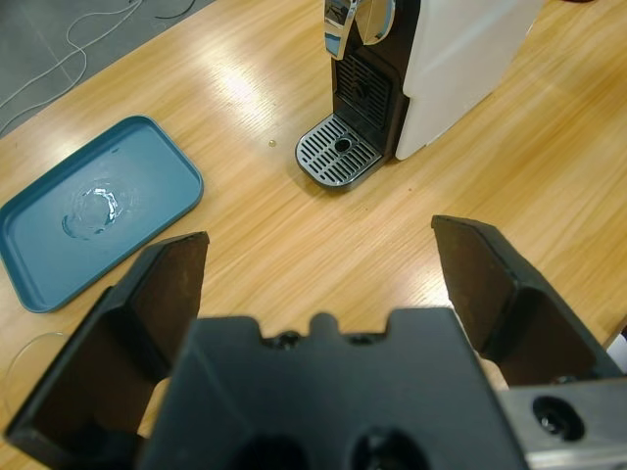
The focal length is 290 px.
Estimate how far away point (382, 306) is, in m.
0.296
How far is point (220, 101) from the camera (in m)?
0.393
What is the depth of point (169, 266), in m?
0.091
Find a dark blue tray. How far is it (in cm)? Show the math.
Location: (129, 183)
Edges: (9, 273), (176, 147)
Size in pixels = sqrt((176 - 9)^2 + (273 - 147)^2) = 209 px
Physical size ≈ 24.1 cm
Distance = focal length * physical size / size in pixels = 290 * 24.1 / 209 = 33.4 cm
